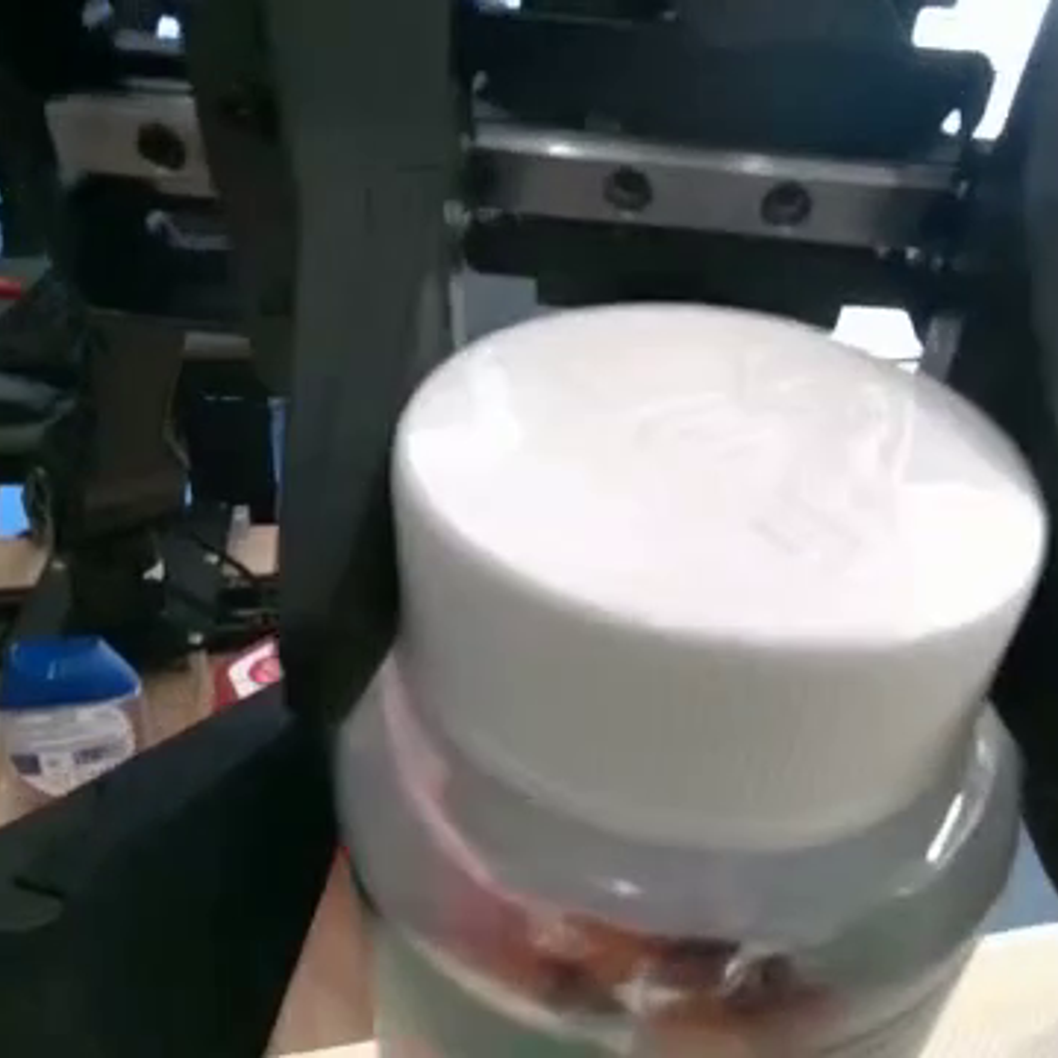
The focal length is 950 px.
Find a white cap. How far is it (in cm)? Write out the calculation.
Location: (718, 515)
Edges: (395, 463), (986, 680)
Size in pixels = sqrt((986 - 395)^2 + (680 - 463)^2) = 630 px
True size ≈ 4.4 cm
Depth = focal length * true size / size in pixels = 950 * 4.4 / 630 = 6.6 cm
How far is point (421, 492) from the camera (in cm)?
6.5
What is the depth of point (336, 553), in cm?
7.5
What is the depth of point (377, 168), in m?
0.097
